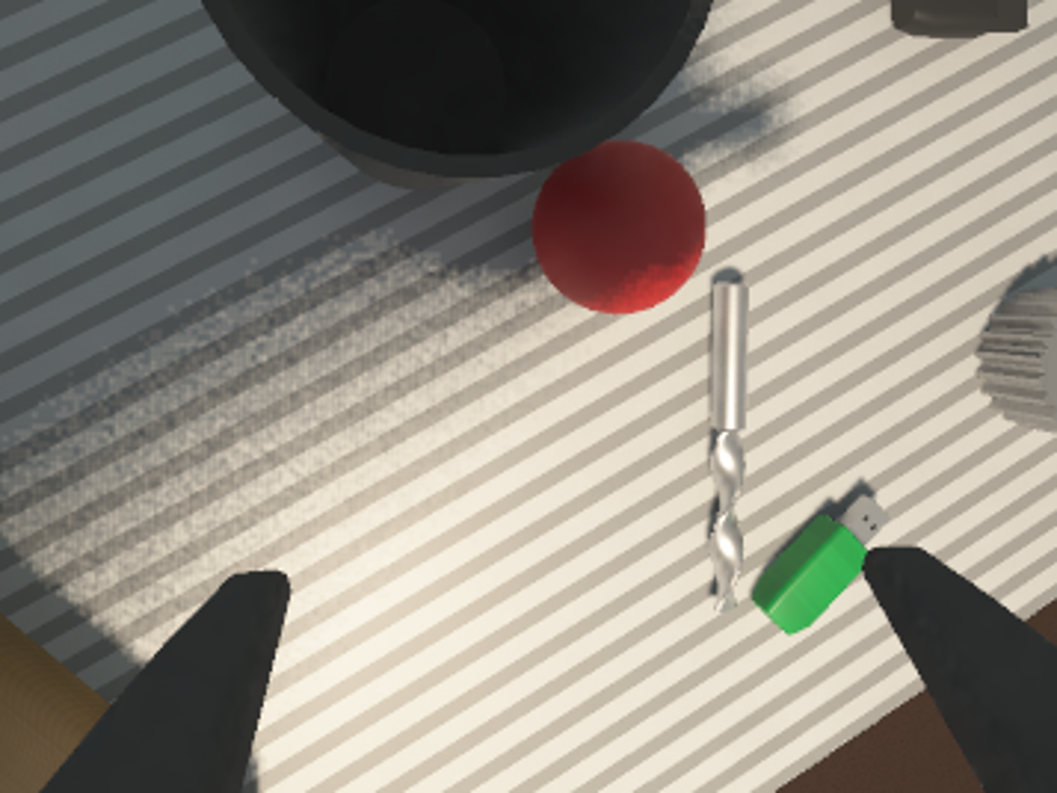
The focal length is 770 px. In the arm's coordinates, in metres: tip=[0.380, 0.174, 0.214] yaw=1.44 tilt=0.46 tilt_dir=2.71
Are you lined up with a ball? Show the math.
Ball: at (620, 226)
Where the gripper would land: (458, 410)
Offset right in the picture ≈ 0.032 m
Offset up in the picture ≈ 0.046 m
Picture right, in the arm's axes = (cos(yaw), sin(yaw)) = (cos(1.44), sin(1.44)) = (0.130, 0.991)
Picture up, in the arm's axes = (-sin(yaw), cos(yaw)) = (-0.991, 0.130)
Move = offset right × picture right + offset up × picture up = 0.032 × (0.130, 0.991) + 0.046 × (-0.991, 0.130) = (-0.041, 0.038) m
New position = tip + move = (0.380, 0.174) + (-0.041, 0.038) = (0.339, 0.212) m
Length of the move = √((-0.041)² + 0.038²) = 0.056 m
Lined up (within 0.02 m)? 0.056 ≥ 0.02, so no
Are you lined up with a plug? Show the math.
Plug: at (818, 566)
Where the gripper would land: (458, 410)
Offset right in the picture ≈ 0.097 m
Offset up in the picture ≈ -0.048 m
Picture right, in the arm's axes = (cos(yaw), sin(yaw)) = (cos(1.44), sin(1.44)) = (0.130, 0.991)
Picture up, in the arm's axes = (-sin(yaw), cos(yaw)) = (-0.991, 0.130)
Move = offset right × picture right + offset up × picture up = 0.097 × (0.130, 0.991) + (-0.048) × (-0.991, 0.130) = (0.060, 0.090) m
New position = tip + move = (0.380, 0.174) + (0.060, 0.090) = (0.440, 0.264) m
Length of the move = √(0.060² + 0.090²) = 0.108 m
Lined up (within 0.02 m)? 0.108 ≥ 0.02, so no
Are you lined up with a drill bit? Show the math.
Drill bit: at (726, 427)
Where the gripper would land: (458, 410)
Offset right in the picture ≈ 0.073 m
Offset up in the picture ≈ -0.008 m
Picture right, in the arm's axes = (cos(yaw), sin(yaw)) = (cos(1.44), sin(1.44)) = (0.130, 0.991)
Picture up, in the arm's axes = (-sin(yaw), cos(yaw)) = (-0.991, 0.130)
Move = offset right × picture right + offset up × picture up = 0.073 × (0.130, 0.991) + (-0.008) × (-0.991, 0.130) = (0.017, 0.071) m
New position = tip + move = (0.380, 0.174) + (0.017, 0.071) = (0.397, 0.245) m
Length of the move = √(0.017² + 0.071²) = 0.073 m
Lined up (within 0.02 m)? 0.073 ≥ 0.02, so no
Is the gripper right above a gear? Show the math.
Gear: at (1049, 362)
Where the gripper would land: (458, 410)
Offset right in the picture ≈ 0.162 m
Offset up in the picture ≈ 0.008 m
Picture right, in the arm's axes = (cos(yaw), sin(yaw)) = (cos(1.44), sin(1.44)) = (0.130, 0.991)
Picture up, in the arm's axes = (-sin(yaw), cos(yaw)) = (-0.991, 0.130)
Move = offset right × picture right + offset up × picture up = 0.162 × (0.130, 0.991) + 0.008 × (-0.991, 0.130) = (0.013, 0.162) m
New position = tip + move = (0.380, 0.174) + (0.013, 0.162) = (0.393, 0.336) m
Length of the move = √(0.013² + 0.162²) = 0.163 m
Lined up (within 0.02 m)? 0.163 ≥ 0.02, so no
